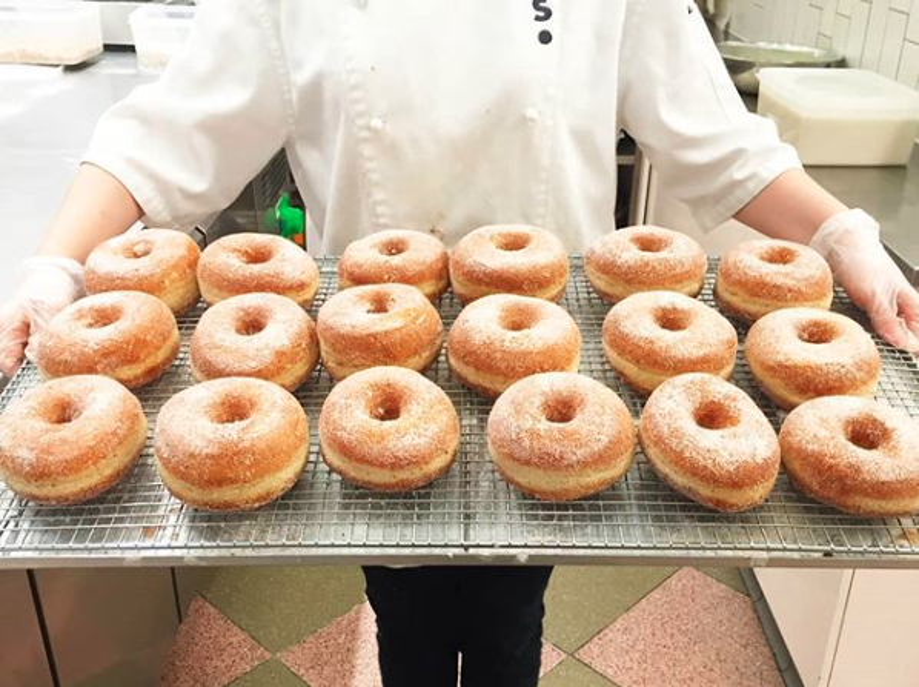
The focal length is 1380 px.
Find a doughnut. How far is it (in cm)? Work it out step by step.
Position in the image: (231, 443)
Endpoints: (154, 455), (308, 431)
Span in the image = sqrt((308 - 154)^2 + (455 - 431)^2) = 156 px
Real span ≈ 9.5 cm
Distance = focal length * real span / span in the image = 1380 * 9.5 / 156 = 84.0 cm
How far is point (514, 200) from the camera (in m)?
1.06
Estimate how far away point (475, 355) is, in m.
0.91
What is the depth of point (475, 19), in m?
1.02
